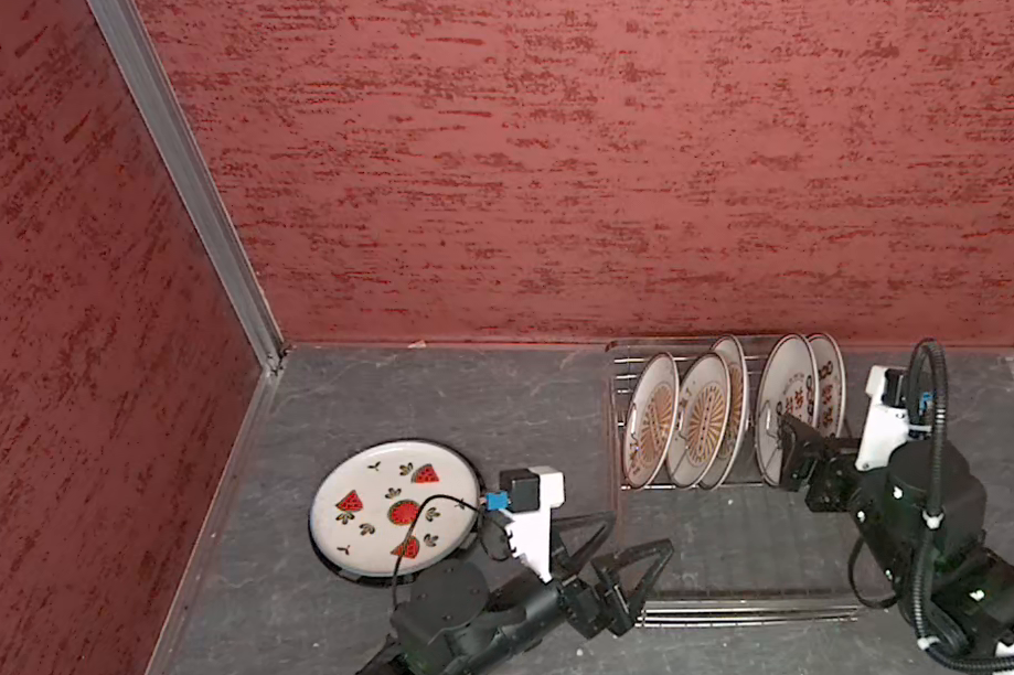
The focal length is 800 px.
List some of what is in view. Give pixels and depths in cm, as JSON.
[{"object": "orange sunburst white plate", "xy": [649, 427], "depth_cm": 109.0}]
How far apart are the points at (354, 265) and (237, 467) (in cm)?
33.8
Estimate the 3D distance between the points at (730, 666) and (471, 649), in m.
0.41
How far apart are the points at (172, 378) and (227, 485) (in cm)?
19.3
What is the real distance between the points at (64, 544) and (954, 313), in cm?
120.2
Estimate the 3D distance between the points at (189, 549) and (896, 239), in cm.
105.5
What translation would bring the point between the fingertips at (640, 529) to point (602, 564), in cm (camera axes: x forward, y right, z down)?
-9.4, -3.3, 1.5
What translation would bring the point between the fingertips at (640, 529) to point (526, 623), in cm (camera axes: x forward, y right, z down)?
-7.3, -9.6, 6.8
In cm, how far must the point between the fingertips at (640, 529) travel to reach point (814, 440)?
17.6
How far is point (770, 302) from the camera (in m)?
1.22
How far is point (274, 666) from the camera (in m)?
0.92
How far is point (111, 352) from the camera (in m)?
0.89
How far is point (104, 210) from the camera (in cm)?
88.2
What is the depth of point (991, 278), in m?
1.19
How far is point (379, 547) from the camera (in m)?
0.98
